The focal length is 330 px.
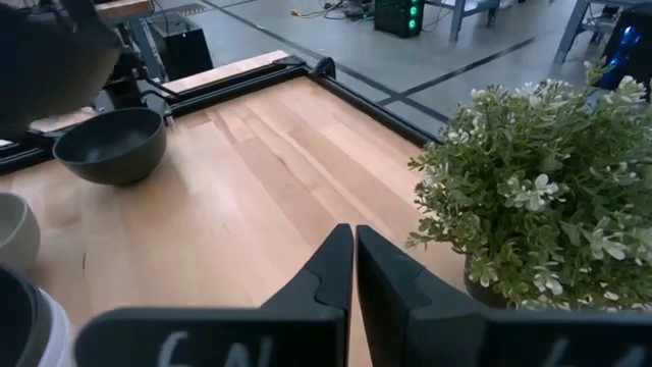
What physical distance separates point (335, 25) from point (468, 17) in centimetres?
154.3

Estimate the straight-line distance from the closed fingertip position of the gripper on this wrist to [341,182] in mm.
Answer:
367

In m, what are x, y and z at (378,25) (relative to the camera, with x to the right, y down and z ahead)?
(0.599, -1.742, 3.650)

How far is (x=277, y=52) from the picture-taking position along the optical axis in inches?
34.35

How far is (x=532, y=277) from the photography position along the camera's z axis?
199 mm

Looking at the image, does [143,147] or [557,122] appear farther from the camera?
[143,147]

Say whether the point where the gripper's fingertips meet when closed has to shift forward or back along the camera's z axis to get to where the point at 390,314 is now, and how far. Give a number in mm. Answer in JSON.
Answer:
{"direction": "back", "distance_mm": 43}

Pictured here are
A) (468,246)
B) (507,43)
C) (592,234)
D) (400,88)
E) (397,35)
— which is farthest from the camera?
(397,35)

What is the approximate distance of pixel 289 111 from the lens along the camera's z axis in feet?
2.107

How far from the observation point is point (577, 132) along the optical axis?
196mm

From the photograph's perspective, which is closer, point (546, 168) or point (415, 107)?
point (546, 168)

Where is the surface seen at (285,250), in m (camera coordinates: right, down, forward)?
(-0.046, 0.080, 0.394)

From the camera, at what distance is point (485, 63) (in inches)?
114.88

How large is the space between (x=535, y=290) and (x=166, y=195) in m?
0.463

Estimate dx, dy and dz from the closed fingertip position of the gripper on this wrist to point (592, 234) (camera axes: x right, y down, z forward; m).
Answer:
(0.138, 0.010, 0.071)

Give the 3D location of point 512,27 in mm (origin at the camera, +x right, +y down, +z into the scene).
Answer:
(2039, -1684, 3532)

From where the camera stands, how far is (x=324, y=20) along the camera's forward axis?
4.086m

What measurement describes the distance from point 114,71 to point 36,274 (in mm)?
340

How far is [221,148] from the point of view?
566 millimetres

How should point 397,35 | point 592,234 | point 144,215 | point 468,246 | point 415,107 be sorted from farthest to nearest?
point 397,35
point 415,107
point 144,215
point 468,246
point 592,234

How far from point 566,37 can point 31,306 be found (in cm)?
386.5

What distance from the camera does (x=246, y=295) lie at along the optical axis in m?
0.354

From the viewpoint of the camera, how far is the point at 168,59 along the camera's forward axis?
2169mm

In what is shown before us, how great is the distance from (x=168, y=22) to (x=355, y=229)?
8.208ft

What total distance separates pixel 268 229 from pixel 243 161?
15.9 cm

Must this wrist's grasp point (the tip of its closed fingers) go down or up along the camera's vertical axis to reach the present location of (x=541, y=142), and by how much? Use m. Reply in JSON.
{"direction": "up", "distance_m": 0.044}

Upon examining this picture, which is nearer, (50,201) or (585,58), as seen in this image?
(50,201)
